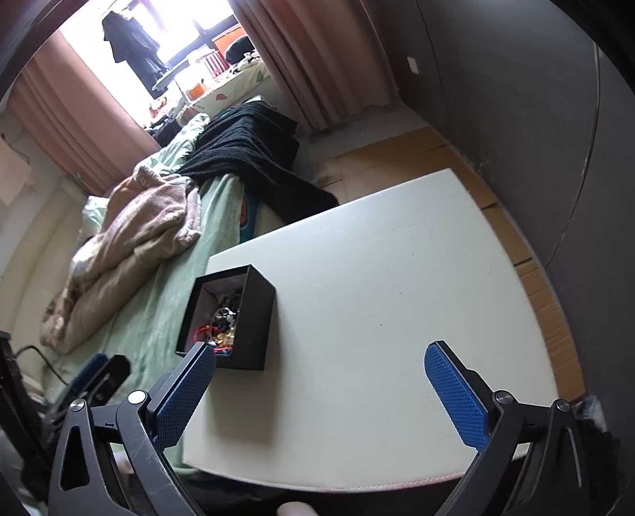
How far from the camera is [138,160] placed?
4.765 ft

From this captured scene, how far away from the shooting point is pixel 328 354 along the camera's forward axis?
0.807 feet

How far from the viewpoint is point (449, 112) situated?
32.69 inches

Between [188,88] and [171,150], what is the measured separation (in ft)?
2.931

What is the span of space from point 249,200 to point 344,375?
645mm

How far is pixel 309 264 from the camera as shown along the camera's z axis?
12.93 inches

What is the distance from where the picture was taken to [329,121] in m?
1.445

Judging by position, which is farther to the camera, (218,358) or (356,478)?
(218,358)

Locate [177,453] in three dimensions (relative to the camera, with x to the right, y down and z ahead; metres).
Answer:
(-0.199, 0.271, 0.231)

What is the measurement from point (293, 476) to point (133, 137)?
2.055 m

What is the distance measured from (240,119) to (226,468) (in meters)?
1.163

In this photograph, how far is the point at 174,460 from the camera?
222 mm

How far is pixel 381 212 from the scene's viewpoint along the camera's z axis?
323 millimetres

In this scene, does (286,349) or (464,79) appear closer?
(286,349)

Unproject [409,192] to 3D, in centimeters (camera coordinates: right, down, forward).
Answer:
(12.6, -9.0, 32.0)

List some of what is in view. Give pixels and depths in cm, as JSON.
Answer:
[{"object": "box", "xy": [250, 318], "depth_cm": 26.6}]

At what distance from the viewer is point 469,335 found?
0.192m

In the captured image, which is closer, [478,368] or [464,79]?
[478,368]
